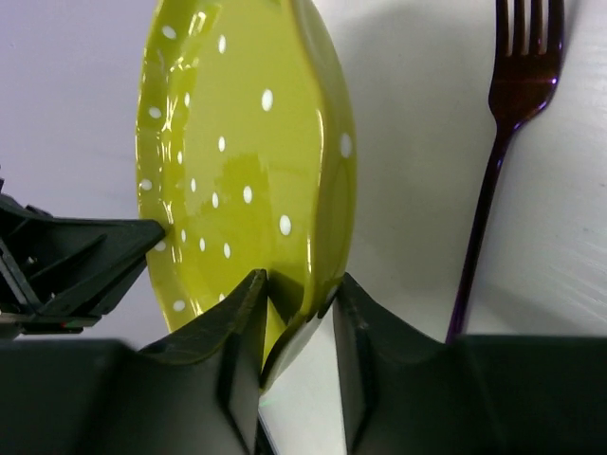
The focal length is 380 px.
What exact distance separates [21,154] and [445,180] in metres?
0.520

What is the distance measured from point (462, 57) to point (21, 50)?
495 mm

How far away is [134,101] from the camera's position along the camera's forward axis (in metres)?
0.498

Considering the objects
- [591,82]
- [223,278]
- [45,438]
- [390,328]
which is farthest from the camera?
[223,278]

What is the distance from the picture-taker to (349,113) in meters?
0.109

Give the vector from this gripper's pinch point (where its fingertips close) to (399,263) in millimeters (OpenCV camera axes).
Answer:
(50, -2, 39)

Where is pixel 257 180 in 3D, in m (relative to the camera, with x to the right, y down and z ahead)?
(-0.017, -0.018, 0.150)

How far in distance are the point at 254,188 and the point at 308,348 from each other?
17.3 cm

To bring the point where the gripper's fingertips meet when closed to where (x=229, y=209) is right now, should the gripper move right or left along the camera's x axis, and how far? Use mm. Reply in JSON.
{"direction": "left", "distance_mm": 34}

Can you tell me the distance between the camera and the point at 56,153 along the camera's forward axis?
0.482 meters

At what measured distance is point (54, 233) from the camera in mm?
234

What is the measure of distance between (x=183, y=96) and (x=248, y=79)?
0.081 metres

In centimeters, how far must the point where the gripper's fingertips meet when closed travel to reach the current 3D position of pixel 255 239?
2.5

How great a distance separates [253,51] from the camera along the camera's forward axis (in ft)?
0.476

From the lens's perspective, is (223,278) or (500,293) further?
(223,278)

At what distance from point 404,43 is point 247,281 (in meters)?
0.134

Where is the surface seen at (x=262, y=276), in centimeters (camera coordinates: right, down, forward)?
(-1.3, 1.8, 13.3)

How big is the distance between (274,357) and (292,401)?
8.94 inches

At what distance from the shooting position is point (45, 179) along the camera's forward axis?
48.9 cm

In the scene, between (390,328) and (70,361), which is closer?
(70,361)

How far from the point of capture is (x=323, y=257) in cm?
10.7

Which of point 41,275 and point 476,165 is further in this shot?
point 41,275

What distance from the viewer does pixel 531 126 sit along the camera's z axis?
125 millimetres

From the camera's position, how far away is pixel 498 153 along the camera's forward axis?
0.136 meters

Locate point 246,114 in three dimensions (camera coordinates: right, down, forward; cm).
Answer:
(-2.2, -4.6, 15.4)

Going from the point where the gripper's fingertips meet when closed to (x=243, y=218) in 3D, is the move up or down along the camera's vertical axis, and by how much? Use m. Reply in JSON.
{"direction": "up", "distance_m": 0.024}

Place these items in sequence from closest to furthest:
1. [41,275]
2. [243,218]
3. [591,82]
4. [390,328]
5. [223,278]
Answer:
[390,328], [591,82], [243,218], [223,278], [41,275]
